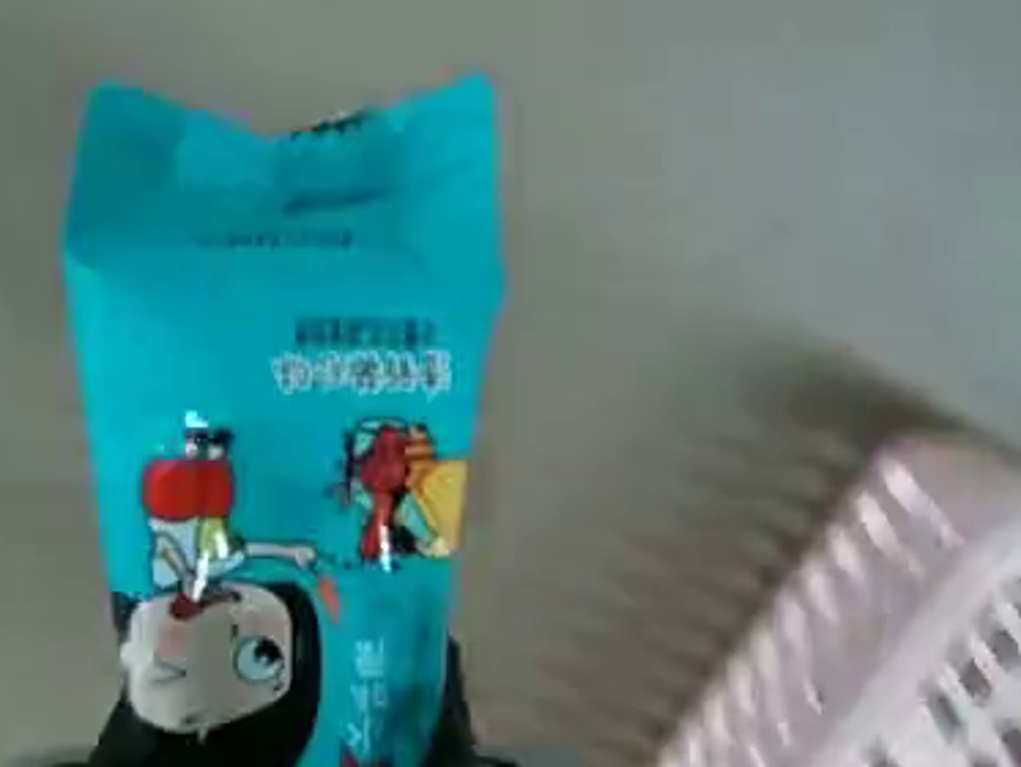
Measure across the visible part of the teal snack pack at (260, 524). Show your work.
Real size ~ 3.8 cm
Edge pixels: (99, 529), (460, 518)
Apparent size = sqrt((460 - 99)**2 + (529 - 518)**2) = 361 px
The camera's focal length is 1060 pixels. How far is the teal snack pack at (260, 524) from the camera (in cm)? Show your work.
Distance = focal length * real size / apparent size = 1060 * 3.8 / 361 = 11.2 cm
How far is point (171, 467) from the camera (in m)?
0.11
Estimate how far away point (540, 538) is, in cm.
45.1
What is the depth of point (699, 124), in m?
0.42
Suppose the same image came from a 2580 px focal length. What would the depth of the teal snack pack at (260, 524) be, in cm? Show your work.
Distance = focal length * real size / apparent size = 2580 * 3.8 / 361 = 27.2 cm
